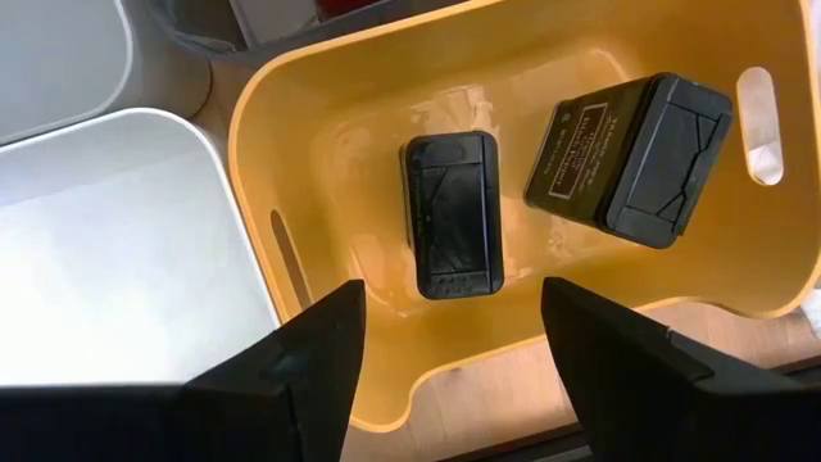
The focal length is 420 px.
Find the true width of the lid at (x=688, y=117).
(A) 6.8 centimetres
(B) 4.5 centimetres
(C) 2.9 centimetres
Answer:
C
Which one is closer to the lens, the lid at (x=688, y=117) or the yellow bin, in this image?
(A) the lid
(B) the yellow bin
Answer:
A
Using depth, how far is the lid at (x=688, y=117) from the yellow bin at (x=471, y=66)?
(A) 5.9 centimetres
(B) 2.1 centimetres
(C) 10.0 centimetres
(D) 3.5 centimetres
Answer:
C
